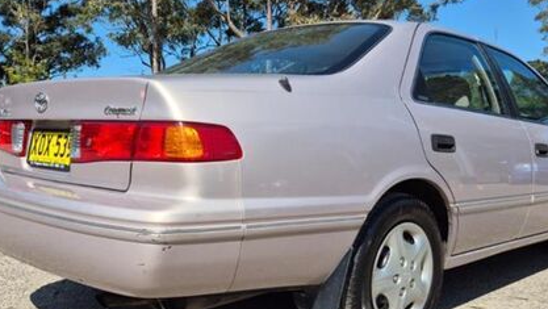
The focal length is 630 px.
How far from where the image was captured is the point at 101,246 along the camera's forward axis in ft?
6.85

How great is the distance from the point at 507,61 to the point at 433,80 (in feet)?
3.50

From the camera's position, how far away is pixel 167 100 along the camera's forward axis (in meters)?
2.10

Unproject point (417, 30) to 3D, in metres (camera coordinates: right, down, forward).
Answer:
(0.70, -0.60, 3.04)

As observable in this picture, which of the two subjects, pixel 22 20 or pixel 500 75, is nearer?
pixel 500 75

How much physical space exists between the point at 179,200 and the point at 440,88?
1584mm

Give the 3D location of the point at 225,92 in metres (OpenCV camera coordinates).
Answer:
(-0.17, -0.21, 2.19)

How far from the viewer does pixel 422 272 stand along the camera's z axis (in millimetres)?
2809

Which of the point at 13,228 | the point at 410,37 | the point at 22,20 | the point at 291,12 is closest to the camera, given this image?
the point at 13,228

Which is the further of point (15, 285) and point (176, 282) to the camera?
point (15, 285)

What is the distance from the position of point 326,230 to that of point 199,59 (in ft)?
4.78

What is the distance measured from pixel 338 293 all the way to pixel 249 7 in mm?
23469

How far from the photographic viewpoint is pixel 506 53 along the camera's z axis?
385 centimetres

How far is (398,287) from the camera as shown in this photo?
2678mm

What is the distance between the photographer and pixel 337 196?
2356mm

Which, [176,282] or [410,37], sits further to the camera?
[410,37]

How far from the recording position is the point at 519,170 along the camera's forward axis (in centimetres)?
338

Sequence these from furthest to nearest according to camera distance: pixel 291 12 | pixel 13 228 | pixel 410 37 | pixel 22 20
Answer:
1. pixel 22 20
2. pixel 291 12
3. pixel 410 37
4. pixel 13 228

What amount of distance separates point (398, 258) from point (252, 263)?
0.80 meters

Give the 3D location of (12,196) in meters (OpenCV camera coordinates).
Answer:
(-1.05, 0.17, 2.55)

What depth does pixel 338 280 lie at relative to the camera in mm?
2418

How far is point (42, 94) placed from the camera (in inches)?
102

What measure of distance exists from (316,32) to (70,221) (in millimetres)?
1618
